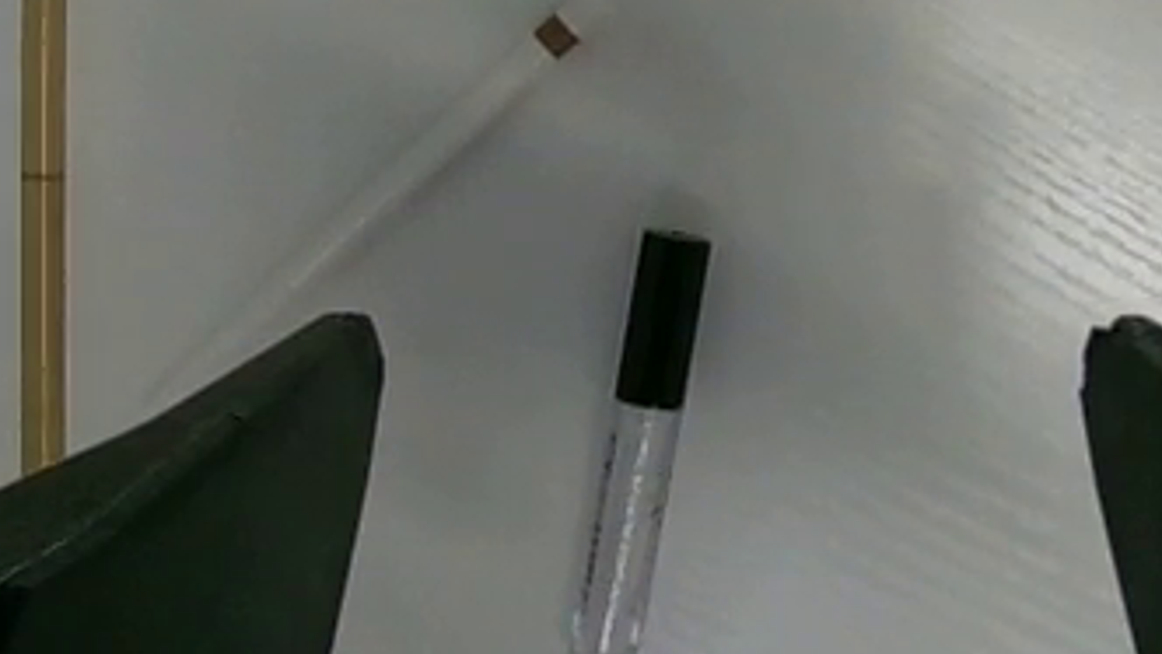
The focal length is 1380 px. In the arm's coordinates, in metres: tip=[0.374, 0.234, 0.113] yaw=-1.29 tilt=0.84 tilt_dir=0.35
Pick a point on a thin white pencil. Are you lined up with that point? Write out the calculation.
Thin white pencil: at (400, 194)
Going straight down, the gripper lands at: (784, 241)
Gap right in the image ≈ -0.077 m
Gap up in the image ≈ 0.010 m
Image right, in the arm's axes = (cos(yaw), sin(yaw)) = (cos(-1.29), sin(-1.29)) = (0.277, -0.961)
Image up, in the arm's axes = (-sin(yaw), cos(yaw)) = (0.961, 0.277)
Move = gap right × image right + gap up × image up = -0.077 × (0.277, -0.961) + 0.010 × (0.961, 0.277) = (-0.012, 0.077) m
Target = tip + move = (0.374, 0.234) + (-0.012, 0.077) = (0.362, 0.311) m
Distance to move = √((-0.012)² + 0.077²) = 0.078 m
Lined up (within 0.02 m)? 0.078 ≥ 0.02, so no
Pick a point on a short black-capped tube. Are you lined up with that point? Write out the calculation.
Short black-capped tube: at (635, 463)
Going straight down, the gripper lands at: (784, 241)
Gap right in the image ≈ -0.029 m
Gap up in the image ≈ -0.043 m
Image right, in the arm's axes = (cos(yaw), sin(yaw)) = (cos(-1.29), sin(-1.29)) = (0.277, -0.961)
Image up, in the arm's axes = (-sin(yaw), cos(yaw)) = (0.961, 0.277)
Move = gap right × image right + gap up × image up = -0.029 × (0.277, -0.961) + (-0.043) × (0.961, 0.277) = (-0.049, 0.016) m
Target = tip + move = (0.374, 0.234) + (-0.049, 0.016) = (0.325, 0.250) m
Distance to move = √((-0.049)² + 0.016²) = 0.052 m
Lined up (within 0.02 m)? 0.052 ≥ 0.02, so no
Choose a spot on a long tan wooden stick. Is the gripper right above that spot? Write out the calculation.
Long tan wooden stick: at (47, 218)
Going straight down, the gripper lands at: (784, 241)
Gap right in the image ≈ -0.153 m
Gap up in the image ≈ 0.005 m
Image right, in the arm's axes = (cos(yaw), sin(yaw)) = (cos(-1.29), sin(-1.29)) = (0.277, -0.961)
Image up, in the arm's axes = (-sin(yaw), cos(yaw)) = (0.961, 0.277)
Move = gap right × image right + gap up × image up = -0.153 × (0.277, -0.961) + 0.005 × (0.961, 0.277) = (-0.038, 0.148) m
Target = tip + move = (0.374, 0.234) + (-0.038, 0.148) = (0.336, 0.382) m
Distance to move = √((-0.038)² + 0.148²) = 0.153 m
Lined up (within 0.02 m)? 0.153 ≥ 0.02, so no
